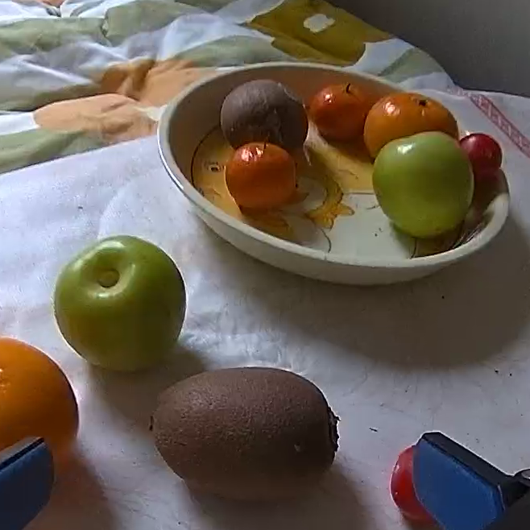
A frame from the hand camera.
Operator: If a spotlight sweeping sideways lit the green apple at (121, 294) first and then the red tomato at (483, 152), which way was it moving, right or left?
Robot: right
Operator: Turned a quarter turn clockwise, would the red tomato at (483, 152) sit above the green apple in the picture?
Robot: no
